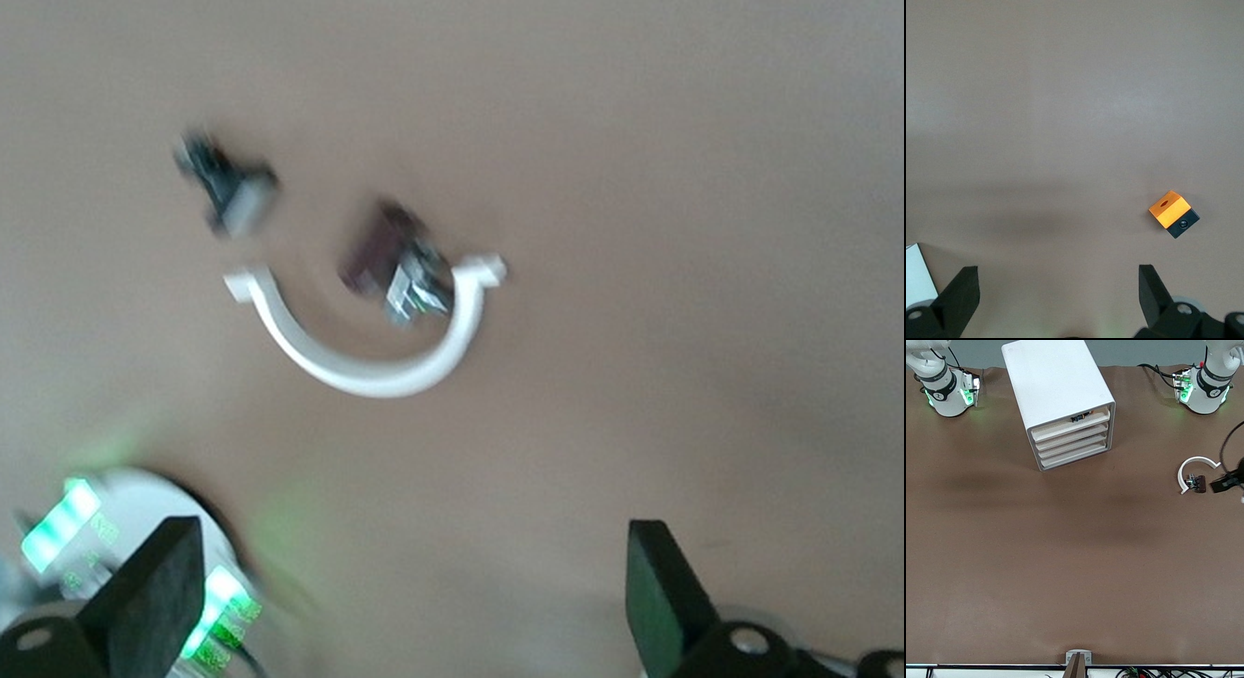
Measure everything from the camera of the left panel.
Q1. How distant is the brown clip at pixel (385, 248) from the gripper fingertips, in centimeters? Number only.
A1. 31.7

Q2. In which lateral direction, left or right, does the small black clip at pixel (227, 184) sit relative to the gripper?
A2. left

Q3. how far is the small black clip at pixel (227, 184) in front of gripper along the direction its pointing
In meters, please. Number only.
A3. 0.320

